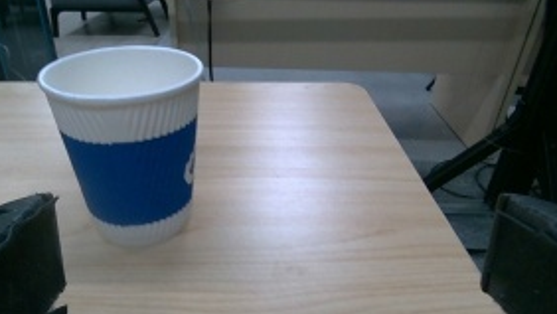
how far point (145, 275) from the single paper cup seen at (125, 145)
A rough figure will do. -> That's roughly 7 cm.
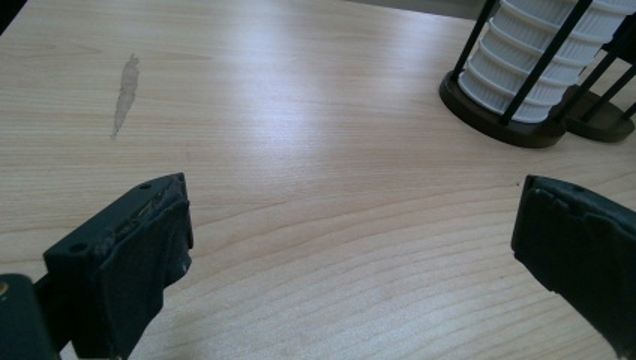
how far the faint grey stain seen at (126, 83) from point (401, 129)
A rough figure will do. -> That's roughly 18 cm.
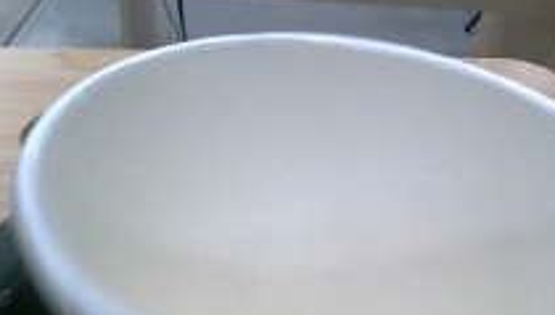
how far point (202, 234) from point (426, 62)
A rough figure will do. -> That's roughly 5 cm.
